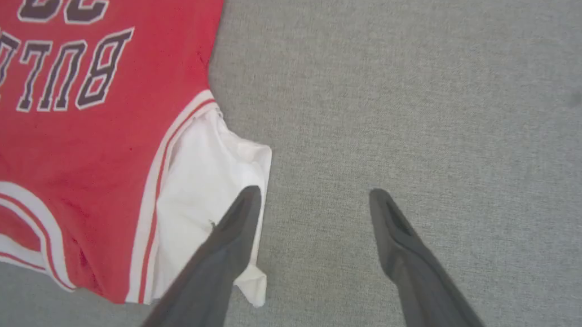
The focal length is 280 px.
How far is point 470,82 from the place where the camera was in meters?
0.204

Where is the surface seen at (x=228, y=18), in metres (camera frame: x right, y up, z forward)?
(-0.051, 0.119, 0.232)

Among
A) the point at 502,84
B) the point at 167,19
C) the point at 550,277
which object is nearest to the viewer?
the point at 550,277

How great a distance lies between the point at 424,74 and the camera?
8.17 inches

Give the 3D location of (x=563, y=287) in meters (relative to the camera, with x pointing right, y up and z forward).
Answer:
(0.189, -0.086, 0.175)

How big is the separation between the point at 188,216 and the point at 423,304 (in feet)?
0.535

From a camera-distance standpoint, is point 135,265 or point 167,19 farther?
point 167,19

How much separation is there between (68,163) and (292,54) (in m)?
0.193

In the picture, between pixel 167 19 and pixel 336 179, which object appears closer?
pixel 336 179

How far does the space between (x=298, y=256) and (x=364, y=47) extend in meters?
0.165

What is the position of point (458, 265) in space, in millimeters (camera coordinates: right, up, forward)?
(116, -71, 185)

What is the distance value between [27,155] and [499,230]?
363 millimetres

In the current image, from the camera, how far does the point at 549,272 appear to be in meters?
0.178

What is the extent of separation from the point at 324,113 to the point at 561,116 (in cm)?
18.2

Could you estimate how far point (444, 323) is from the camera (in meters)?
0.058

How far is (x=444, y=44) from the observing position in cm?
21.1

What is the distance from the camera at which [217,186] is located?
194mm

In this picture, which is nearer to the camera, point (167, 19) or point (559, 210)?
point (559, 210)

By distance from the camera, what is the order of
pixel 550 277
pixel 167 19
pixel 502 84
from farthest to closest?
1. pixel 167 19
2. pixel 502 84
3. pixel 550 277

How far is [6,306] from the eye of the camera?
224 millimetres

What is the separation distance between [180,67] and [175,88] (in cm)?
1.8

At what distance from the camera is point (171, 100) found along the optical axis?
212 millimetres

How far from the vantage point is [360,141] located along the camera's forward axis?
7.95 inches
